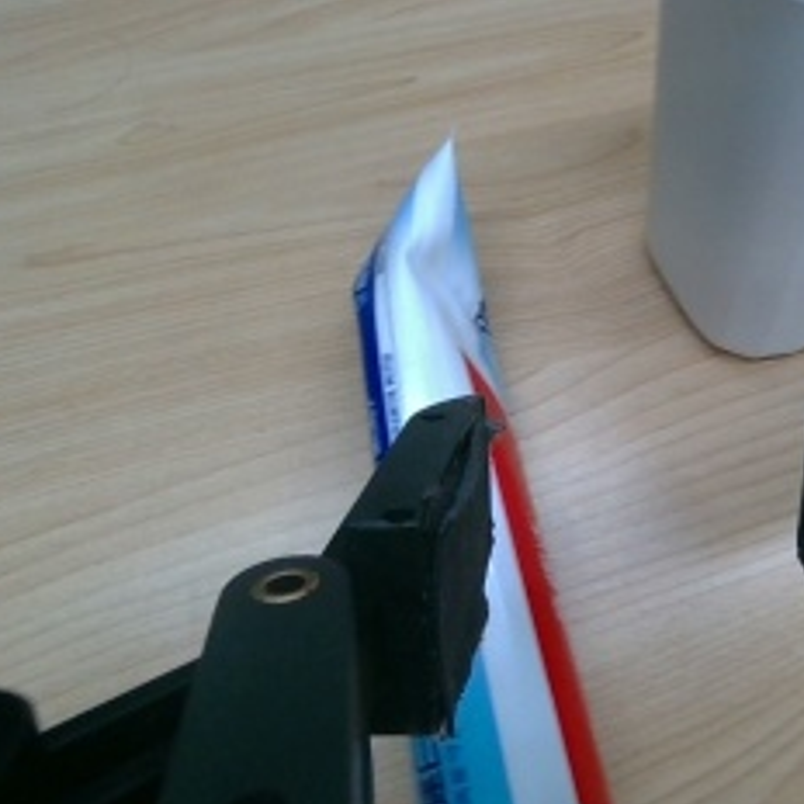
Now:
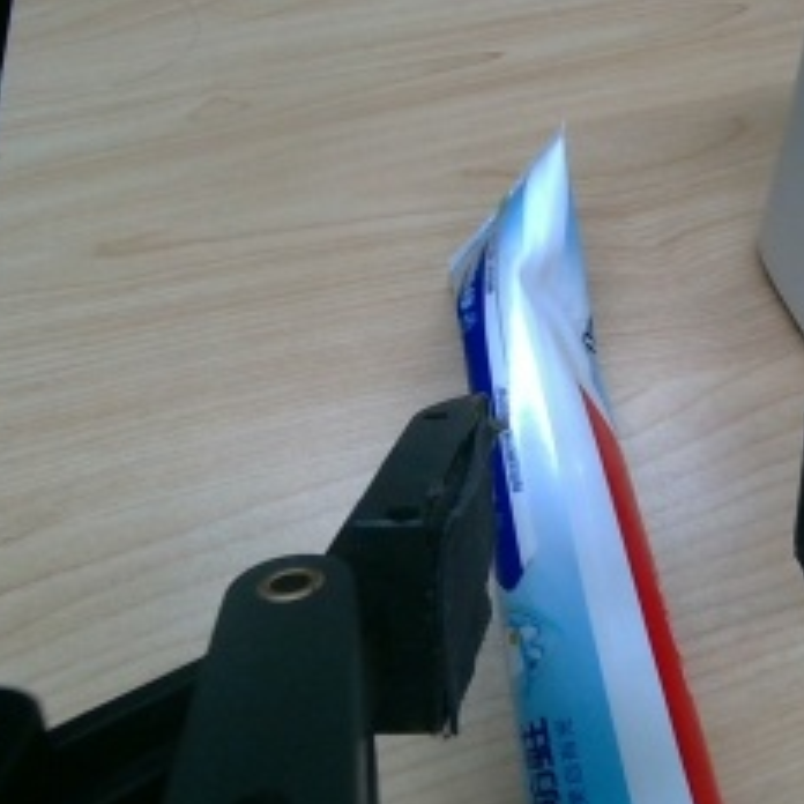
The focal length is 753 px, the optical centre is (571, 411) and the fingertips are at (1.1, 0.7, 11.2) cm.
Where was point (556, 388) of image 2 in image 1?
[444, 369]
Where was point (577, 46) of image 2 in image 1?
[484, 71]
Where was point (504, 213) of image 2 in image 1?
[397, 207]
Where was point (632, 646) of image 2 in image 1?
[508, 600]
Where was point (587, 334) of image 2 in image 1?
[479, 318]
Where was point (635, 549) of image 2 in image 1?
[521, 511]
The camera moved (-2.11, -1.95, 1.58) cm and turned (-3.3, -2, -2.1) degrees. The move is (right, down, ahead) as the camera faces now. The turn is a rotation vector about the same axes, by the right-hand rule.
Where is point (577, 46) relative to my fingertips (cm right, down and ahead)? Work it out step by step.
In image 1: (484, 71)
Lens distortion: small
Without the rotation = (484, 71) rotated by (3.3, 2, 2.1) degrees = (522, 16)
Parallax in x = 522 − 577 = -55 px
Pixels from centre = 522 − 571 = -49 px
Depth = (focal length × move right − pixels from centre × move ahead) / parallax = (753 × (-2.11) − (-49) × 1.58) / (-55) = (-1588.83 − (-77.42)) / (-55) = -1511.41 / (-55) = 27.5 cm
Right of the camera = (x − centre x) × depth / focal length = (577 − 571) × 27.5 / 753 = 0.2 cm
Down from the camera = (y − centre y) × depth / focal length = (46 − 411) × 27.5 / 753 = -13.3 cm
From the fingertips = (right, down, depth) − fingertips = (0.2, -13.3, 27.5) − (1.1, 0.7, 11.2) = (-0.9, -14.0, 16.3) cm
Would the fingertips close on that exact spot? no
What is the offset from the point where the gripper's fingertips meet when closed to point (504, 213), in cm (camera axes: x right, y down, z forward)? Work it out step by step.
In image 1: (397, 207)
Lens distortion: small
Without the rotation = (397, 207) rotated by (3.3, 2, 2.1) degrees = (430, 155)
Parallax in x = 430 − 504 = -74 px
Pixels from centre = 430 − 571 = -141 px
Depth = (focal length × move right − pixels from centre × move ahead) / parallax = (753 × (-2.11) − (-141) × 1.58) / (-74) = (-1588.83 − (-222.78)) / (-74) = -1366.05 / (-74) = 18.5 cm
Right of the camera = (x − centre x) × depth / focal length = (504 − 571) × 18.5 / 753 = -1.6 cm
Down from the camera = (y − centre y) × depth / focal length = (213 − 411) × 18.5 / 753 = -4.9 cm
From the fingertips = (right, down, depth) − fingertips = (-1.6, -4.9, 18.5) − (1.1, 0.7, 11.2) = (-2.7, -5.6, 7.3) cm
Would the fingertips close on that exact spot? no
